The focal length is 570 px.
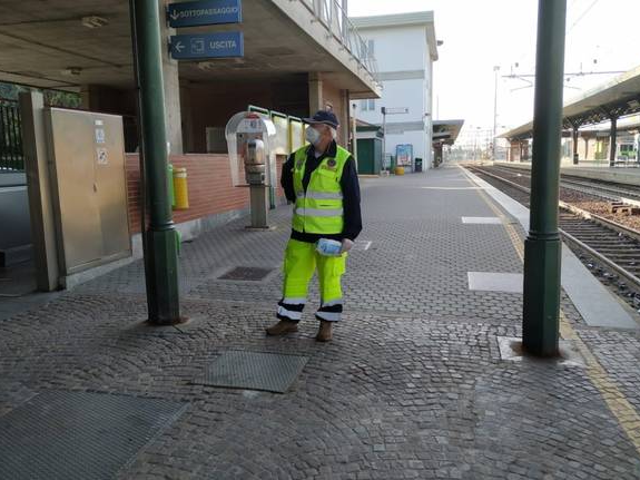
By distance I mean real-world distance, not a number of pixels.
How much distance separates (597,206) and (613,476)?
1490 cm

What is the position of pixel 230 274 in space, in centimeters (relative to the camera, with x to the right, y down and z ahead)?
(-115, 44, 738)

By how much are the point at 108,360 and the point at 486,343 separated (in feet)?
9.77

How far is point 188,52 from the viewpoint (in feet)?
34.6

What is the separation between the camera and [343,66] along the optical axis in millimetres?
20428

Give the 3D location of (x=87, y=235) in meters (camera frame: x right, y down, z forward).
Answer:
(-2.81, -0.05, 6.91)

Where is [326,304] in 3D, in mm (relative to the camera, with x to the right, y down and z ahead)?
(55, 531, 4719)

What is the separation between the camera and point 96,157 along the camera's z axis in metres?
7.00

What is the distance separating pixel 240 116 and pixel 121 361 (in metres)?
8.65

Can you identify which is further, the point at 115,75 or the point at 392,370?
the point at 115,75

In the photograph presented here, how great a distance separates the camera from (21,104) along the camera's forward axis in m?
6.12

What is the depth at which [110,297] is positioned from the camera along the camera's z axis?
6.23 m

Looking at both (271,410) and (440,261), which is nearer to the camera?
(271,410)

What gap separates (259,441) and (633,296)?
5561mm

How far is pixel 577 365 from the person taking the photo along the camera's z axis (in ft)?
13.6

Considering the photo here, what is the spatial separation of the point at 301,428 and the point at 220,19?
8291 mm

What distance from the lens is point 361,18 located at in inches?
2142

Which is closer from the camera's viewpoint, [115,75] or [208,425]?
[208,425]

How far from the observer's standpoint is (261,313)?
5574 millimetres

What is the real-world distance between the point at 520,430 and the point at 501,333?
1730 mm

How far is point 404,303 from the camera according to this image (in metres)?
5.88

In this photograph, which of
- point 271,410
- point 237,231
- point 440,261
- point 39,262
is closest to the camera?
point 271,410

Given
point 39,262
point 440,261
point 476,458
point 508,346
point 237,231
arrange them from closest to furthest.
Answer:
point 476,458 → point 508,346 → point 39,262 → point 440,261 → point 237,231
